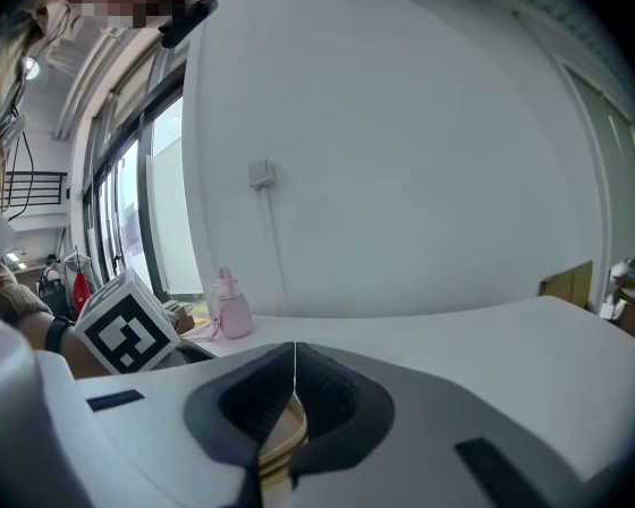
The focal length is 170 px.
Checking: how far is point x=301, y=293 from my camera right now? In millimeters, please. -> The depth is 584 millimetres.
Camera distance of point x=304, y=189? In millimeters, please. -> I'd estimate 542 millimetres.
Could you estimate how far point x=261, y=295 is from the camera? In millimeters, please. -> I'd estimate 612 millimetres.
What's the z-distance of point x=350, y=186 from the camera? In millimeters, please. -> Depth: 517 millimetres.
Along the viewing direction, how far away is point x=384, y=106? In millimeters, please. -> About 459 millimetres.
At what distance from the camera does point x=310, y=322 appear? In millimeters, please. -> It's roughly 491 millimetres from the lens.
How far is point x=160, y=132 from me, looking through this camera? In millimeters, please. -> About 972 millimetres from the camera.
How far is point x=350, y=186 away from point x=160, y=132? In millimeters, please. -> Around 1788 millimetres, point to point.
